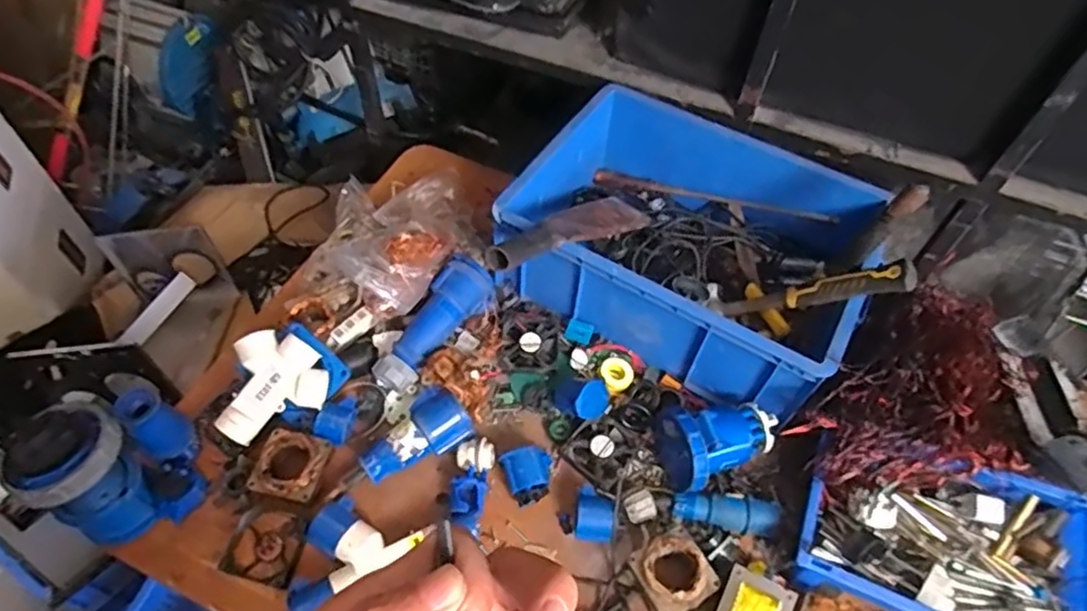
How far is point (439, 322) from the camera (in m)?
0.873
